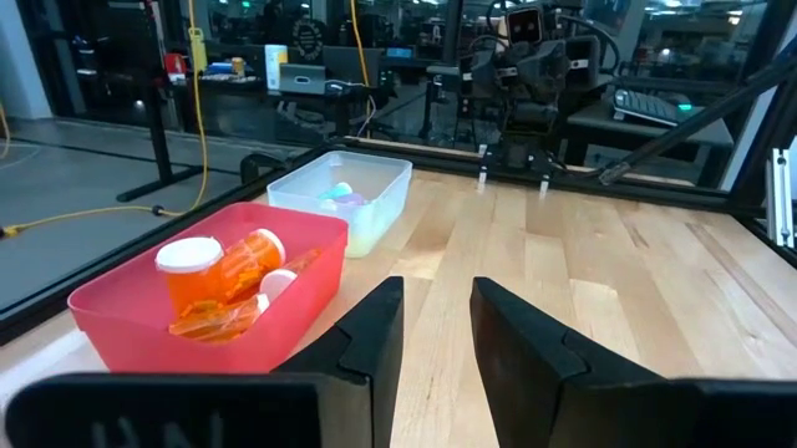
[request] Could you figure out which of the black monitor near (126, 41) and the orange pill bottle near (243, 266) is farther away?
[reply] the black monitor
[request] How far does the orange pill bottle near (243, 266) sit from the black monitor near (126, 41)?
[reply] 2.64 meters
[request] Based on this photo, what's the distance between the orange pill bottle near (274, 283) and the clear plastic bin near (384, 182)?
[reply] 0.31 meters
